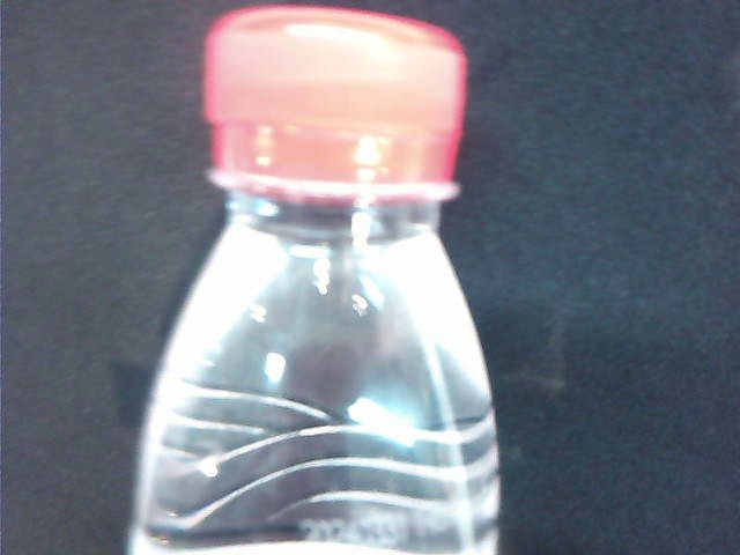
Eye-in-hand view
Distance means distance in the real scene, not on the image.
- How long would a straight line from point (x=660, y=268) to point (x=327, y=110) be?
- Looks like 6.7cm.
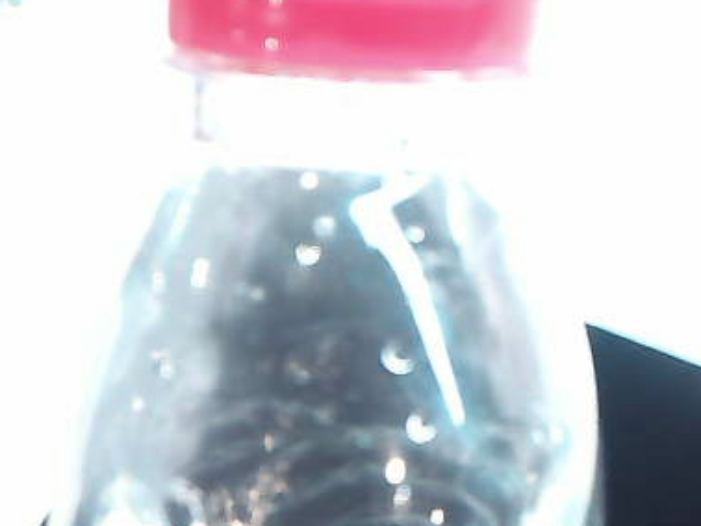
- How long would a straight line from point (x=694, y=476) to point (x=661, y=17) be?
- Looks like 16.7cm.
